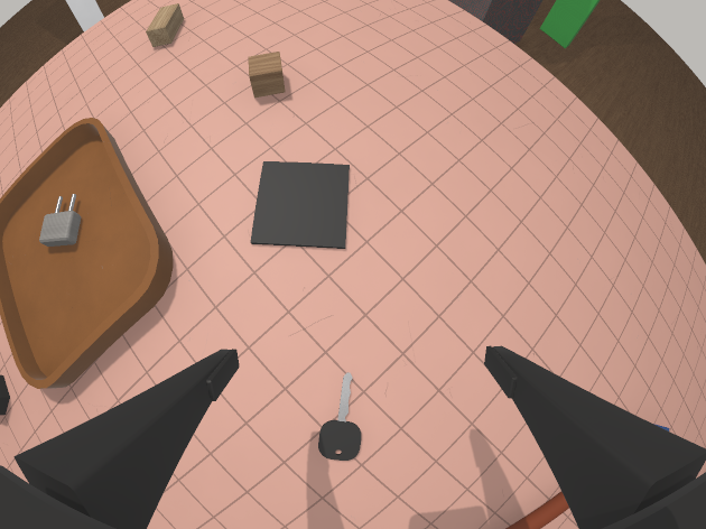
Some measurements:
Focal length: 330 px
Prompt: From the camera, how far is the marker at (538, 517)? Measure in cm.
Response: 17.5

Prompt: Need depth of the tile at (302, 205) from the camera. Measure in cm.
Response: 23.8

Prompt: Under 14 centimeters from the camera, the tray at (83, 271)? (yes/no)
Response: No.

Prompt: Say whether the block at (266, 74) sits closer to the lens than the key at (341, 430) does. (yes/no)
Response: No.

